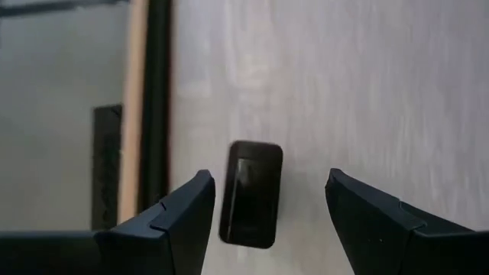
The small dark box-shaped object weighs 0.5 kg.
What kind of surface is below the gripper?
A plain, light grey surface
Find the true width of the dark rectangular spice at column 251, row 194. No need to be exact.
I'd say 30mm.
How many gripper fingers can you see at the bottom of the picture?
There are two gripper fingers.
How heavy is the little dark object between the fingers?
It weighs 0.5 kg.
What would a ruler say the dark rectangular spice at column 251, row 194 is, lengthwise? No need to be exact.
close to 57mm
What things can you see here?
A small dark box-shaped object, two black gripper fingers, a light surface, and a tan and dark strip on the left
